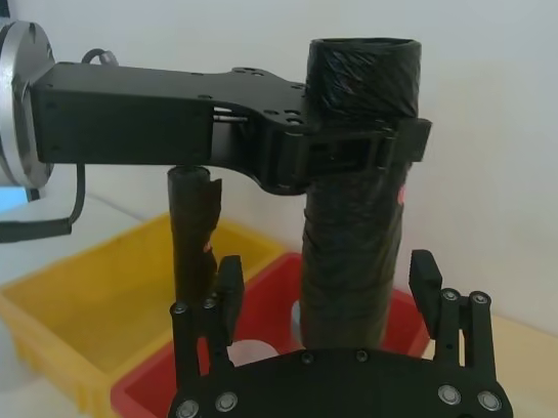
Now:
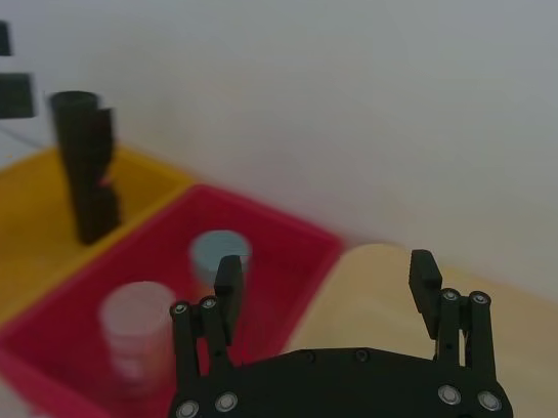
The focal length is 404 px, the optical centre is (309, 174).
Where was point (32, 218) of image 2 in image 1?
[142, 283]
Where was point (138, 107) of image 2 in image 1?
[237, 181]
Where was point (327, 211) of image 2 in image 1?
hidden
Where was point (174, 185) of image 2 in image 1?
[269, 253]
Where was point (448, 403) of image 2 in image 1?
on the gripper
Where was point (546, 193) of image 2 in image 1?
out of view
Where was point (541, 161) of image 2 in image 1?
out of view
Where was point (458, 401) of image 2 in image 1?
on the gripper
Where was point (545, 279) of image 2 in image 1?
out of view
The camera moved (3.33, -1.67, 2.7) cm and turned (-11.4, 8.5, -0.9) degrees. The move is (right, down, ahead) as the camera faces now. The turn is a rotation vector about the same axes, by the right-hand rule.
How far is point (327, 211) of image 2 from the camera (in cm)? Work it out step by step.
Same point in image 1: hidden, so can't triangulate
Estimated depth ≈ 44.1 cm
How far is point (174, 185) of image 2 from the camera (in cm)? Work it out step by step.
Same point in image 1: (269, 253)
Lens distortion: small
Without the rotation = (269, 253) rotated by (11.4, -8.5, 0.9) degrees = (208, 171)
Shift in x = 208 - 174 = 34 px
Pixels from centre = 208 - 309 = -101 px
Depth = (focal length · move right - pixels from centre · move ahead) / shift = (404 · 3.33 - (-101) · 2.7) / 34 = (1345.32 - (-272.7)) / 34 = 1618.02 / 34 = 47.6 cm
